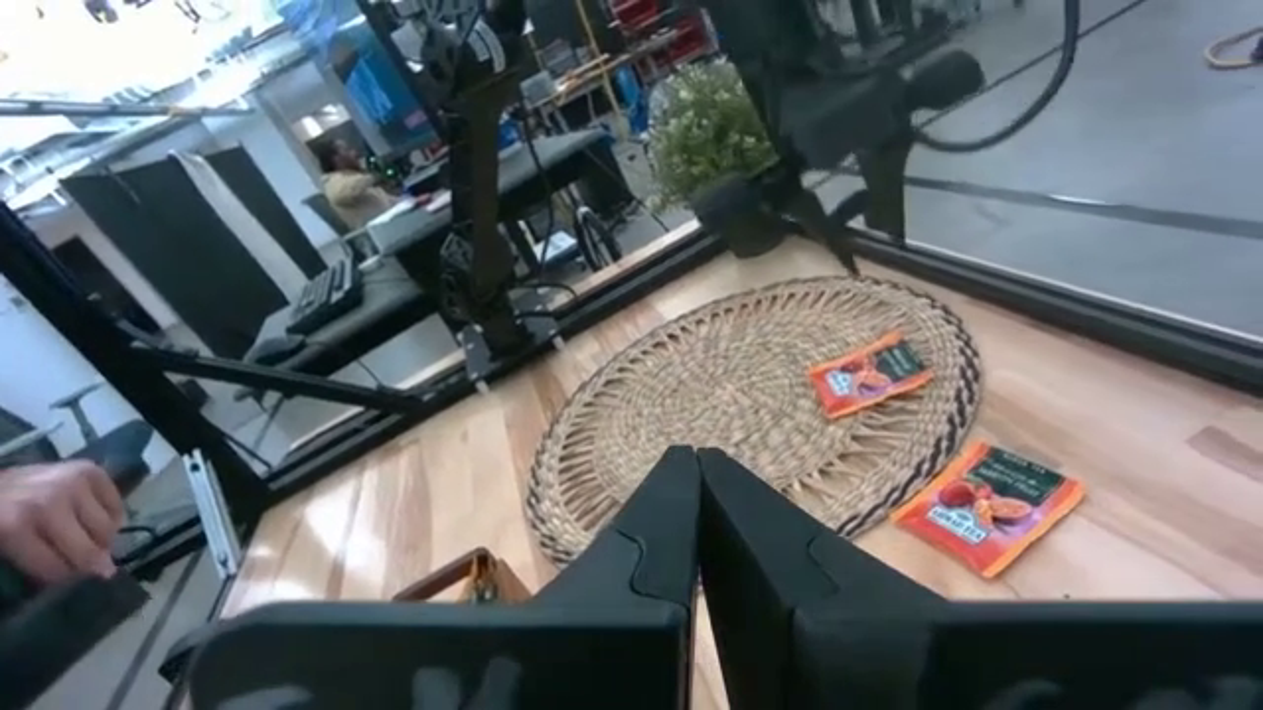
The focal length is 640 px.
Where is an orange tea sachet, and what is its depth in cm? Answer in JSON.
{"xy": [997, 499], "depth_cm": 35.0}
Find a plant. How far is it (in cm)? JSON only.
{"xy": [707, 137], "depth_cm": 66.2}
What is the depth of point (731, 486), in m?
0.09
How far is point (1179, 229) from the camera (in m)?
2.03
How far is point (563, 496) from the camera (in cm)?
52.7
